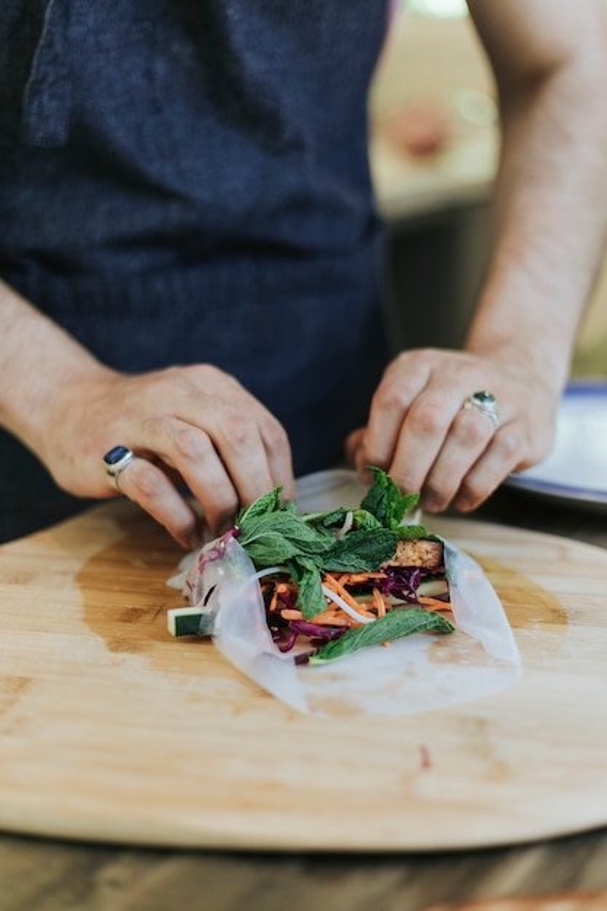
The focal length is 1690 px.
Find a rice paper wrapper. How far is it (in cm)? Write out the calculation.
Pixel: (366, 668)
Endpoints: (188, 593), (520, 668)
Apparent size = √((520 − 188)² + (668 − 593)²) = 340 px
Actual size ≈ 16.2 cm
Distance = focal length × actual size ÷ apparent size = 1690 × 16.2 ÷ 340 = 80.5 cm
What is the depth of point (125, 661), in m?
0.802
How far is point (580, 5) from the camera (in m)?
1.088
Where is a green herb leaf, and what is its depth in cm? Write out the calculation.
Pixel: (383, 632)
Endpoints: (310, 657), (444, 617)
Apparent size = √((444 − 310)² + (657 − 617)²) = 140 px
Actual size ≈ 6.7 cm
Distance = focal length × actual size ÷ apparent size = 1690 × 6.7 ÷ 140 = 80.9 cm
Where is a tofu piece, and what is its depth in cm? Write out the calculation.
Pixel: (417, 553)
Endpoints: (382, 563), (441, 552)
Apparent size = √((441 − 382)² + (563 − 552)²) = 60 px
Actual size ≈ 3.1 cm
Distance = focal length × actual size ÷ apparent size = 1690 × 3.1 ÷ 60 = 87.3 cm
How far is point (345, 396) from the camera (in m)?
1.163
